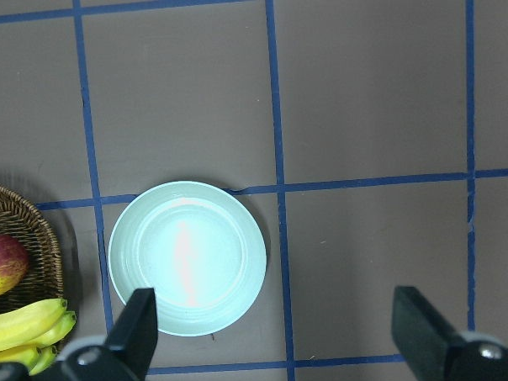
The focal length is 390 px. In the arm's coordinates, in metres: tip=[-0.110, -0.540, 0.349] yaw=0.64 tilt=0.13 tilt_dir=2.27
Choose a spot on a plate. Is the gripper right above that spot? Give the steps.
Plate: at (187, 241)
Spot straight below the gripper: (263, 209)
Error right in the picture ≈ -0.099 m
Error up in the picture ≈ -0.040 m
Picture right, in the arm's axes = (cos(yaw), sin(yaw)) = (cos(0.64), sin(0.64)) = (0.802, 0.597)
Picture up, in the arm's axes = (-sin(yaw), cos(yaw)) = (-0.597, 0.802)
Move = error right × picture right + error up × picture up = -0.099 × (0.802, 0.597) + (-0.040) × (-0.597, 0.802) = (-0.056, -0.091) m
Goal = tip + move = (-0.110, -0.540) + (-0.056, -0.091) = (-0.166, -0.631) m
Length of the move = √((-0.056)² + (-0.091)²) = 0.107 m
Lined up (within 0.02 m)? 0.107 ≥ 0.02, so no
